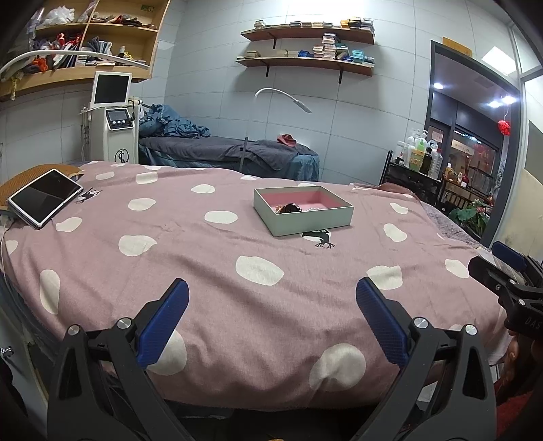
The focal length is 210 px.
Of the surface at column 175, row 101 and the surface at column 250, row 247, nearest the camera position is the surface at column 250, row 247.
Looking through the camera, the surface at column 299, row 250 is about 36 cm away.
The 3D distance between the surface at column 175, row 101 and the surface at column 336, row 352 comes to 297 cm.
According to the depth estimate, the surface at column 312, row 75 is 143 cm from the camera.
